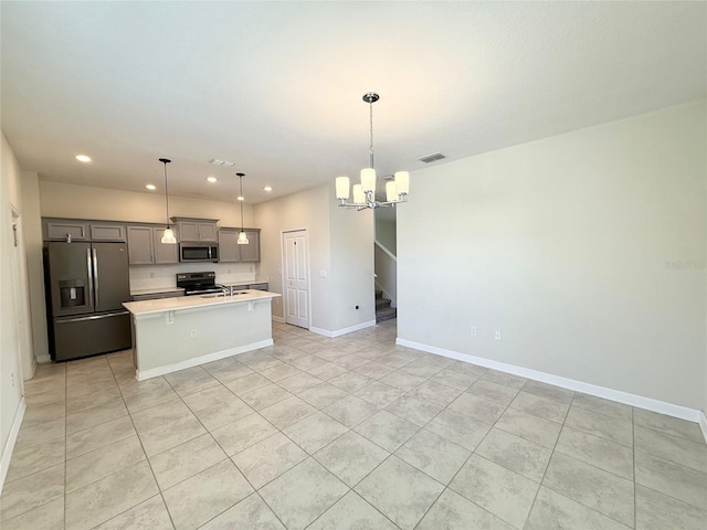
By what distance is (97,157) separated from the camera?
12.1 feet

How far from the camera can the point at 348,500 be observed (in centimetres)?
178

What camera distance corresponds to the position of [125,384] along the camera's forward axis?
346 cm

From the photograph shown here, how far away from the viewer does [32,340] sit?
407 centimetres

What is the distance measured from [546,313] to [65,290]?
666cm

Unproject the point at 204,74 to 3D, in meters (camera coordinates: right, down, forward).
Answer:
(-1.08, -1.38, 2.06)

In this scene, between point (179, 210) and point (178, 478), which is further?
point (179, 210)

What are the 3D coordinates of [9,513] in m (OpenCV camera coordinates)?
(-2.08, 1.51, 1.72)

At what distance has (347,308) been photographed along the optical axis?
220 inches

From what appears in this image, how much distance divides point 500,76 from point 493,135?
1128mm

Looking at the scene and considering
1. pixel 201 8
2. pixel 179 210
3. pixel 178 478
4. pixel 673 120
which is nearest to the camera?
pixel 201 8

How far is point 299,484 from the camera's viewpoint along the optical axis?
192 centimetres

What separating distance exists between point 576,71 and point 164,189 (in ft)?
20.7

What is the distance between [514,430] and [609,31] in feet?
9.72

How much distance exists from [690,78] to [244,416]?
4.68 m

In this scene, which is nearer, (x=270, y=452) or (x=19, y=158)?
(x=270, y=452)

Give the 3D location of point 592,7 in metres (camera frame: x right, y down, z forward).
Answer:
(1.31, -1.41, 1.55)

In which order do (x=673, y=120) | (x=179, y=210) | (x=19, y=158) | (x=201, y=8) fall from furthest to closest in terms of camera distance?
(x=179, y=210) > (x=19, y=158) > (x=673, y=120) > (x=201, y=8)

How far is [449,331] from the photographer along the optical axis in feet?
13.9

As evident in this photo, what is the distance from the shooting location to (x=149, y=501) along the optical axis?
1800mm

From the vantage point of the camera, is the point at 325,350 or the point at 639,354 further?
the point at 325,350

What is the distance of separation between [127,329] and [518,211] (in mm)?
6229

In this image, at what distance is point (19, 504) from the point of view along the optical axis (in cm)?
179
